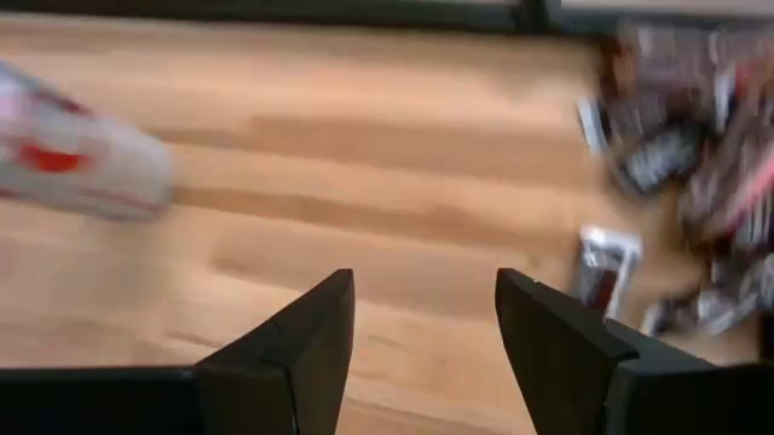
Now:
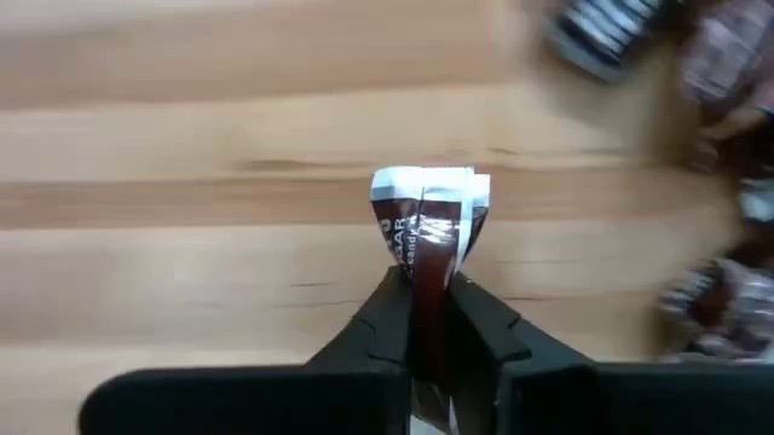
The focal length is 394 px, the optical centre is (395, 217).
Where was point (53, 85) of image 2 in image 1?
[334, 150]
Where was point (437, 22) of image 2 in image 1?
[552, 155]
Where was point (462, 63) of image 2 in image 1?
[563, 178]
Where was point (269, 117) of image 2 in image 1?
[453, 188]
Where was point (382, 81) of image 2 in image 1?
[518, 180]
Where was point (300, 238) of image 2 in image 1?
[460, 255]
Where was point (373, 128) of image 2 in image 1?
[510, 203]
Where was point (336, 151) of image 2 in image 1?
[488, 212]
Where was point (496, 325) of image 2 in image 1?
on the gripper
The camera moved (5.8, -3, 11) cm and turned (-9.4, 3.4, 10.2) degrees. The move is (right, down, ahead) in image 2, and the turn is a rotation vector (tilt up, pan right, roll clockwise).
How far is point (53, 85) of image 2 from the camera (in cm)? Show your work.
Same point in image 1: (334, 150)
Lens distortion: small
Corrected for the turn = (334, 150) rotated by (9.4, -3.4, -10.2) degrees = (289, 95)
Shift in x = 289 − 53 = 236 px
Pixels from centre = 289 − 395 = -106 px
Depth = (focal length × move right − pixels from centre × move ahead) / shift = (394 × 5.8 − (-106) × 11) / 236 = (2285.2 − (-1166)) / 236 = 3451.2 / 236 = 14.6 cm
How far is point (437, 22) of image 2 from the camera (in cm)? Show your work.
Same point in image 1: (552, 155)
Lens distortion: small
Corrected for the turn = (552, 155) rotated by (9.4, -3.4, -10.2) degrees = (513, 63)
Shift in x = 513 − 437 = 76 px
Pixels from centre = 513 − 395 = 118 px
Depth = (focal length × move right − pixels from centre × move ahead) / shift = (394 × 5.8 − 118 × 11) / 76 = (2285.2 − 1298) / 76 = 987.2 / 76 = 13.0 cm
